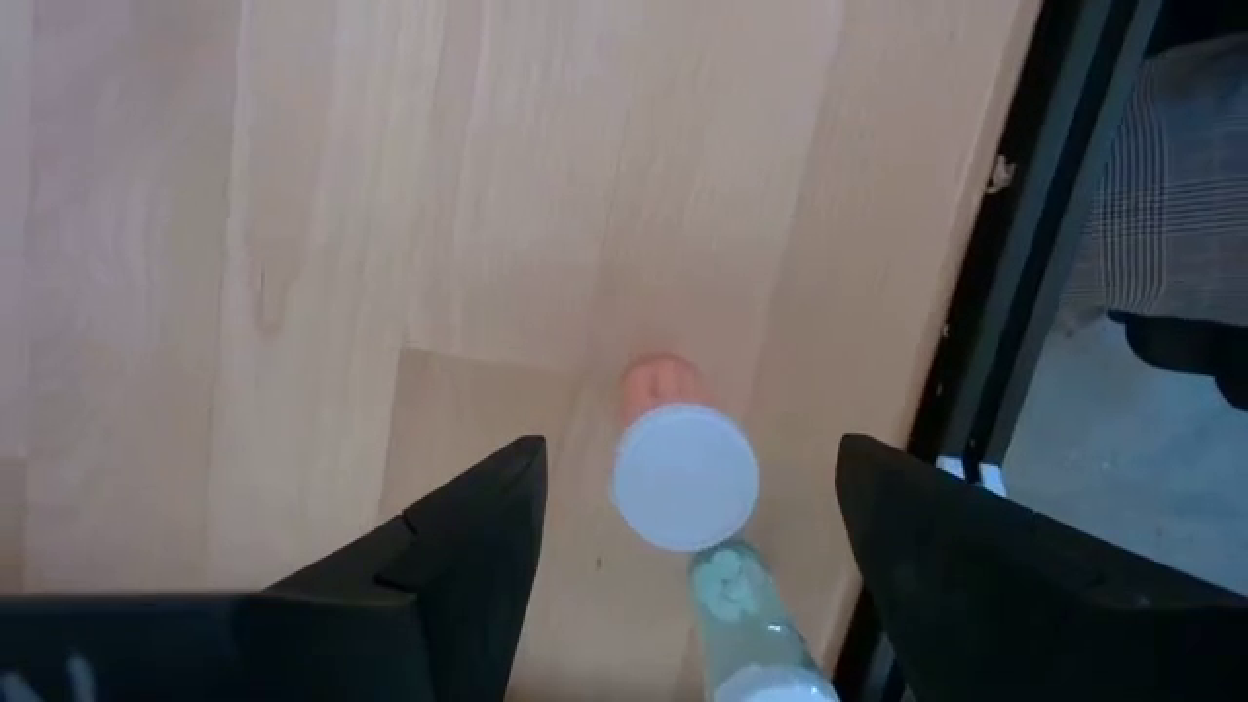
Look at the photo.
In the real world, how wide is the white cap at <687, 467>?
2.5 centimetres

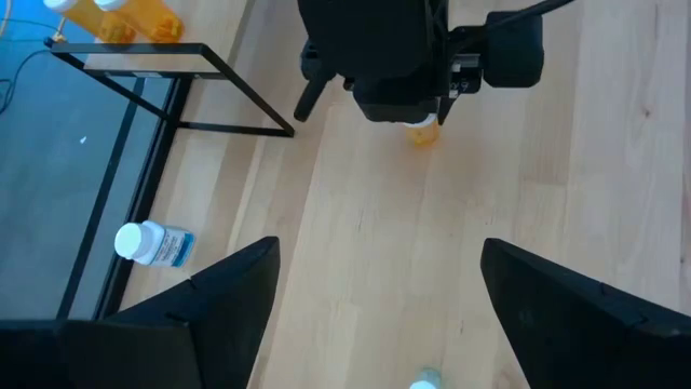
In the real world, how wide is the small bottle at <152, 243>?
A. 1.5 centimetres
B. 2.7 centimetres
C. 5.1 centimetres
C

